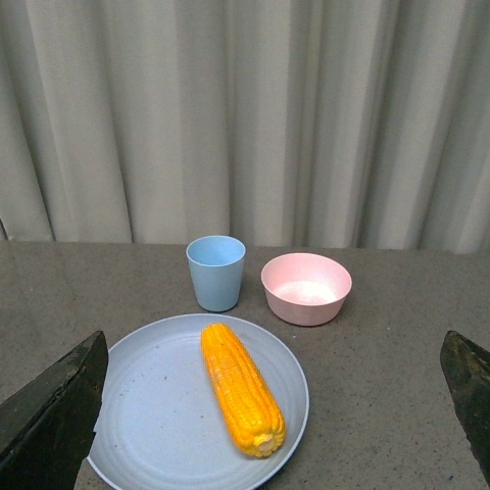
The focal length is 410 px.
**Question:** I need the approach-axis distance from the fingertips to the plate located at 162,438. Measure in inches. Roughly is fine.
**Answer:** Moving straight along its axis, the tool tip reaches the level of the plate located at 162,438 after 7 in.

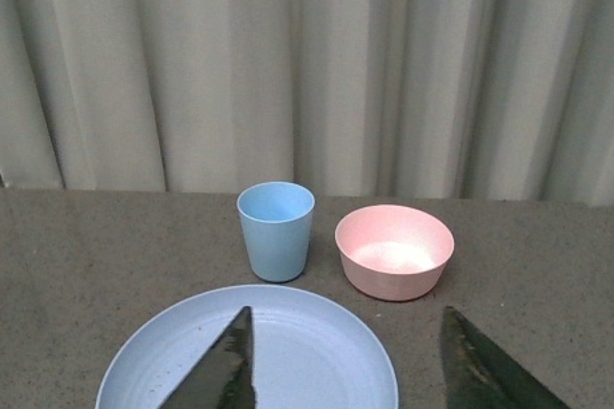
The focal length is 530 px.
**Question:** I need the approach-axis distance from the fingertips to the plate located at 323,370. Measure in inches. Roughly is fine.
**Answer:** Moving straight along its axis, the tool tip reaches the level of the plate located at 323,370 after 9 in.

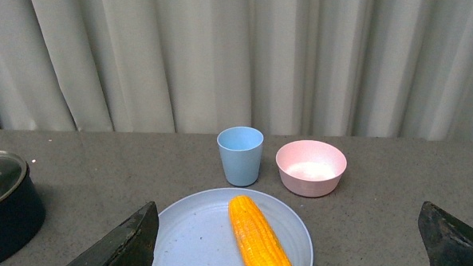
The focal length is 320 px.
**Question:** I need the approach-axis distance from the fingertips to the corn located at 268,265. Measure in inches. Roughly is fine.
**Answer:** Moving straight along its axis, the tool tip reaches the level of the corn located at 268,265 after 6 in.

